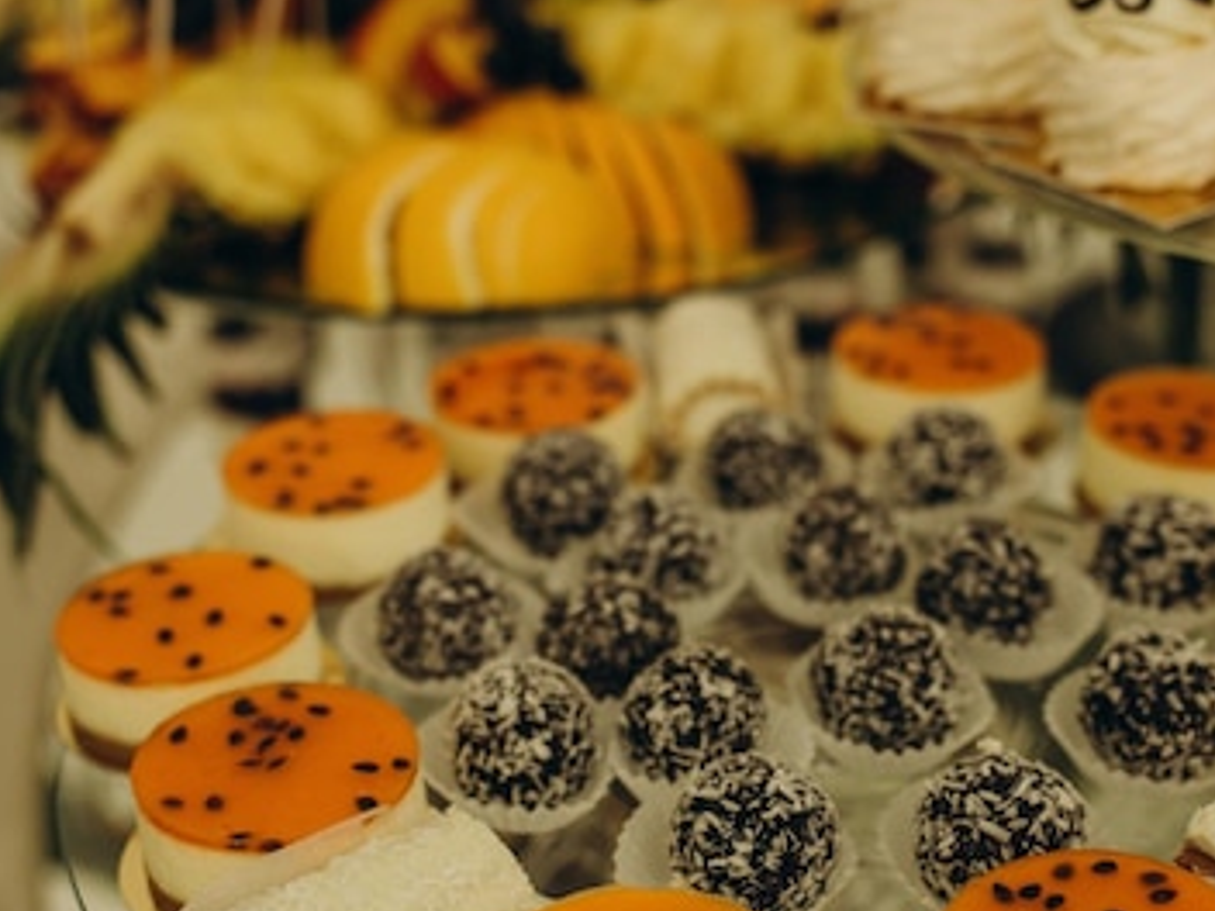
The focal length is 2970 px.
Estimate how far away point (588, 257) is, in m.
0.845
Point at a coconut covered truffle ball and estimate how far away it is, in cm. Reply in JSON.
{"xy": [992, 816], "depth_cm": 60.9}
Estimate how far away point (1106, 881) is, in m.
0.590
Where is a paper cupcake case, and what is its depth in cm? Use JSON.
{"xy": [654, 857], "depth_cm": 63.5}
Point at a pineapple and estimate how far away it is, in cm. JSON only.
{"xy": [88, 301], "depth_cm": 79.3}
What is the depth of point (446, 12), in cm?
94.6
